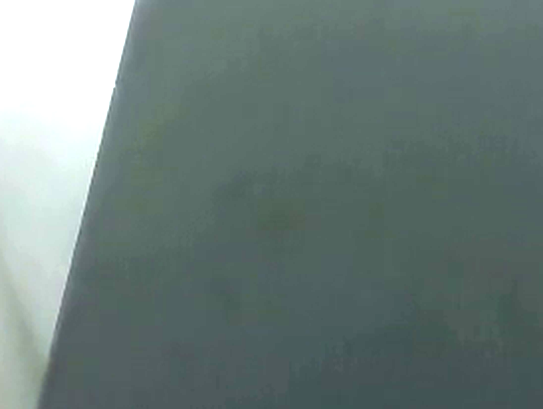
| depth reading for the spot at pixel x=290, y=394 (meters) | 0.401 |
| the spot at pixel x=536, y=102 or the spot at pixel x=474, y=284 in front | spot at pixel x=474, y=284 |
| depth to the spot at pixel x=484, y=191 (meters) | 0.471 |
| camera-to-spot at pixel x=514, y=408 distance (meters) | 0.385 |
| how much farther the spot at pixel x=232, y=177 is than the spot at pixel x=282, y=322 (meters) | 0.075 |
